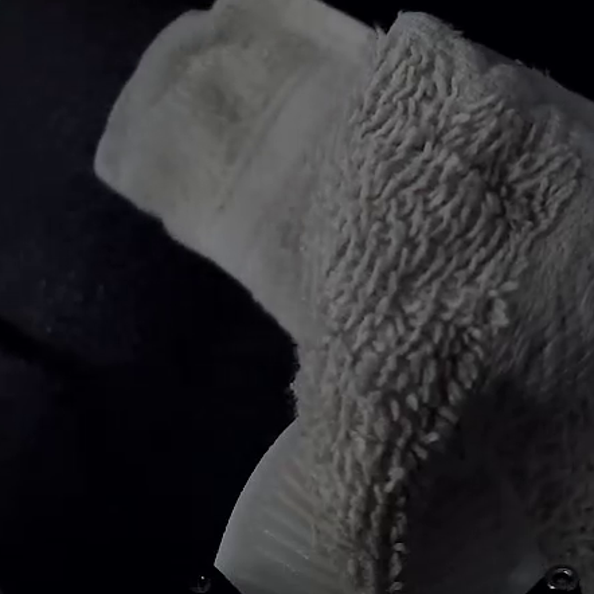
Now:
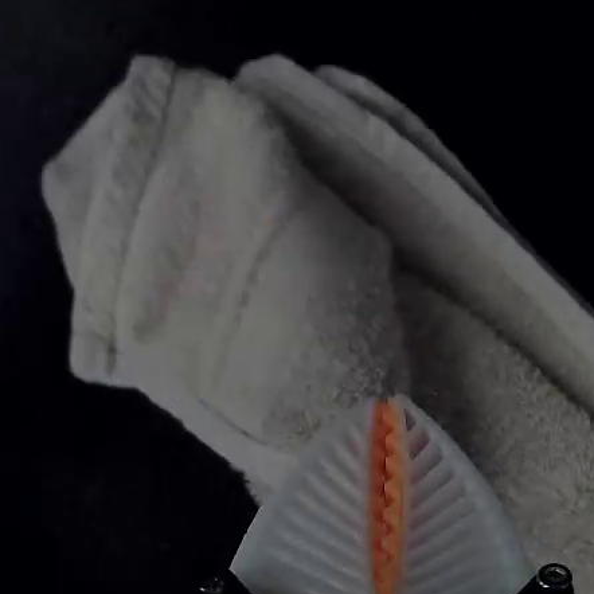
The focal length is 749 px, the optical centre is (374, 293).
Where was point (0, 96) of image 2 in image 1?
[28, 116]
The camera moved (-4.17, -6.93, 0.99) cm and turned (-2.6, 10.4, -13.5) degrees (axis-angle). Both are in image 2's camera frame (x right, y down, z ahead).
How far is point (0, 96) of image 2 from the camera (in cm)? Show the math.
In image 1: (28, 116)
Lens distortion: too large to triangulate
Depth ≈ 31.9 cm
